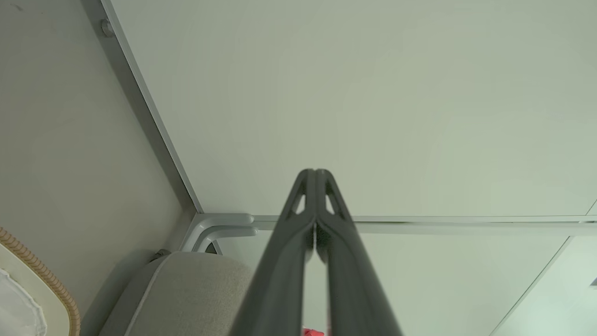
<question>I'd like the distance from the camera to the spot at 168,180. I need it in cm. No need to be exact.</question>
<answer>90 centimeters.</answer>
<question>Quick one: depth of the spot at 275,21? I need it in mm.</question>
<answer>571 millimeters.</answer>
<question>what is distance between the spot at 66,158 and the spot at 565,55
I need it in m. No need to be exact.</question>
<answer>0.99 meters.</answer>
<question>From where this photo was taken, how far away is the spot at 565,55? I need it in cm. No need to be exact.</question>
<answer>49 centimeters.</answer>
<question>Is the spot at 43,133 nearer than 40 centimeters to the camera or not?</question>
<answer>No.</answer>
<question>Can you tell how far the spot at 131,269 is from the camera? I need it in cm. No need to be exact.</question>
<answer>71 centimeters.</answer>
